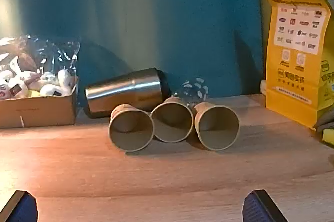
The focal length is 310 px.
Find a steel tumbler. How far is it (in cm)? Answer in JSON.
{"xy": [127, 90], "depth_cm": 62.5}
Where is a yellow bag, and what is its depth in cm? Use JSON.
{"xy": [302, 55], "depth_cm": 49.6}
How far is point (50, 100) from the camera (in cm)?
59.7
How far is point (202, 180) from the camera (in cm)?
41.4
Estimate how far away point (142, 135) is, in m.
0.519
